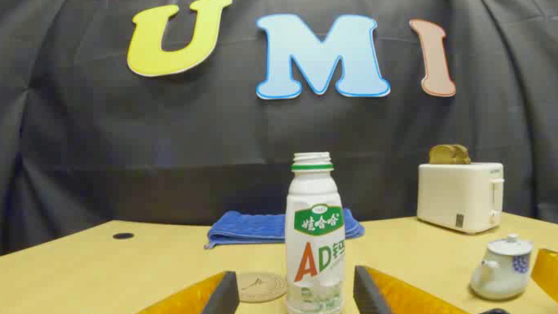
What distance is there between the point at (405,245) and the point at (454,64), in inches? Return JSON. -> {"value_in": 29.6}
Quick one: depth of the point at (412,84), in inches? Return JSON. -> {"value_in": 28.4}
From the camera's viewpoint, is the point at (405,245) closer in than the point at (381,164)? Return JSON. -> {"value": true}
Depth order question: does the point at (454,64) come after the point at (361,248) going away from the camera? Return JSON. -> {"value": true}
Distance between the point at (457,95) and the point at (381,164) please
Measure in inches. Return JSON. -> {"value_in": 16.7}
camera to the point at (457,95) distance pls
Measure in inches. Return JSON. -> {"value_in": 28.4}
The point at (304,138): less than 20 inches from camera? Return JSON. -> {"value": false}
